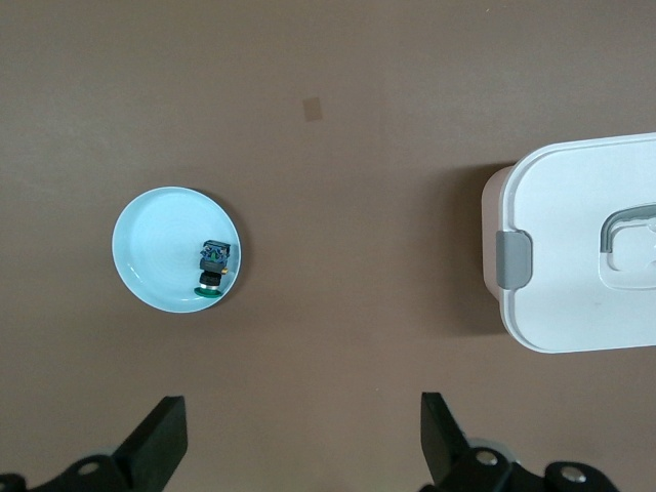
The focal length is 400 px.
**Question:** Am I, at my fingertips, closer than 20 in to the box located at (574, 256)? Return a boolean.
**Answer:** True

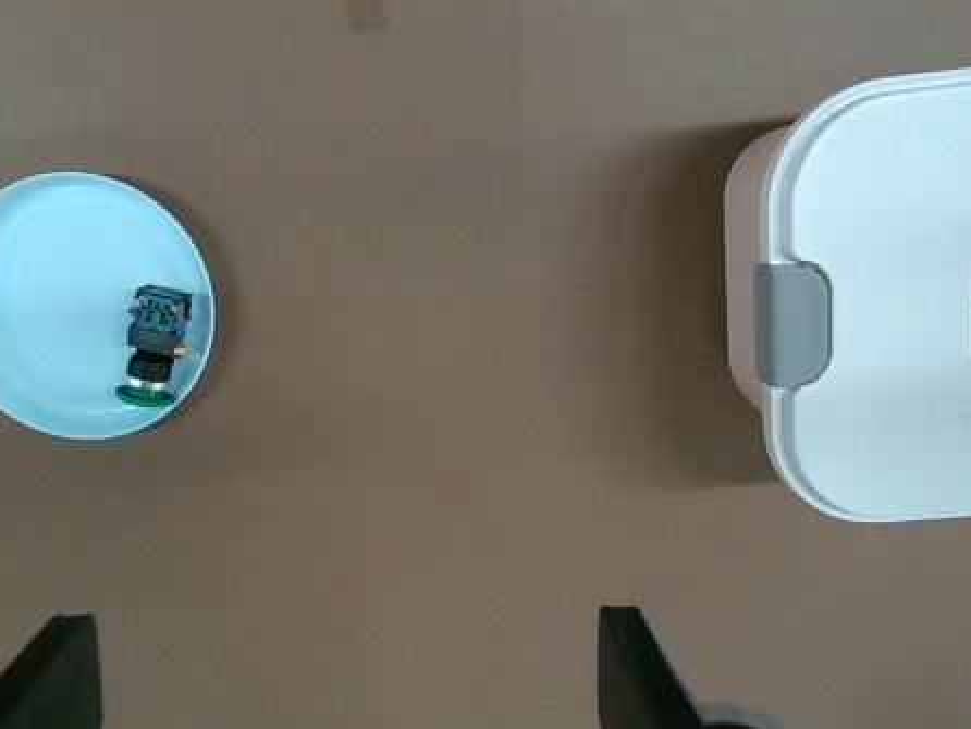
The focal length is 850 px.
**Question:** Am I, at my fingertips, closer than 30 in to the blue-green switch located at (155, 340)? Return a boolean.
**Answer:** True

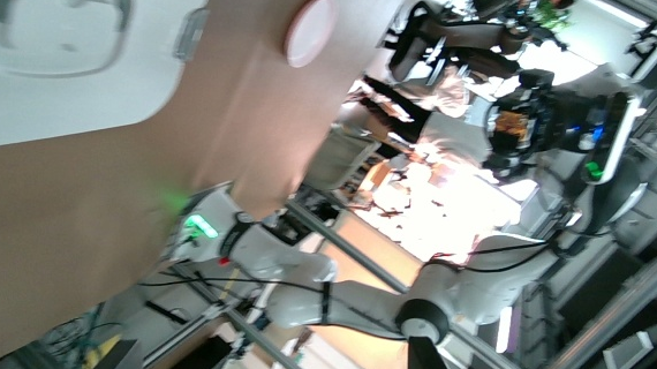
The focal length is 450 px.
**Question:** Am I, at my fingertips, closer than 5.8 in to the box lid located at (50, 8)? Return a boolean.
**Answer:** False

